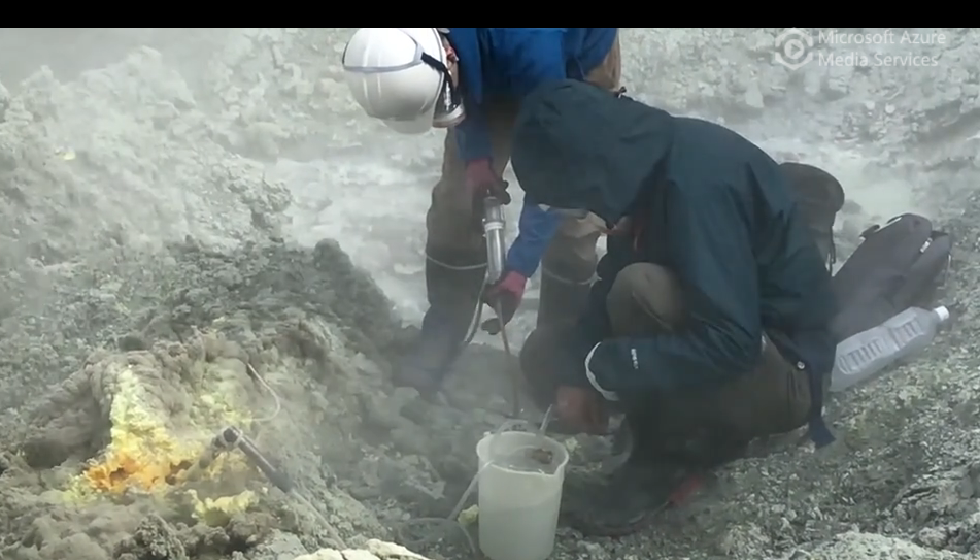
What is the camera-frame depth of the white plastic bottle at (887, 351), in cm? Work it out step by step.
Opposite edges: (831, 371), (949, 313)
Actual size across the view ≈ 27.5 cm
Size in pixels = sqrt((949 - 831)^2 + (371 - 313)^2) = 131 px
Focal length ≈ 2760 px
Distance = focal length * actual size / size in pixels = 2760 * 27.5 / 131 = 579.4 cm
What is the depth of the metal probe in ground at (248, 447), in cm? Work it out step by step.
Opposite edges: (221, 430), (292, 486)
Actual size across the view ≈ 17.6 cm
Size in pixels = sqrt((292 - 221)^2 + (486 - 430)^2) = 90 px
Distance = focal length * actual size / size in pixels = 2760 * 17.6 / 90 = 539.7 cm
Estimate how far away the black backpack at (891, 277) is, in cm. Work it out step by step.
Opposite edges: (835, 296), (950, 240)
Actual size across the view ≈ 27.2 cm
Size in pixels = sqrt((950 - 835)^2 + (296 - 240)^2) = 128 px
Distance = focal length * actual size / size in pixels = 2760 * 27.2 / 128 = 586.5 cm
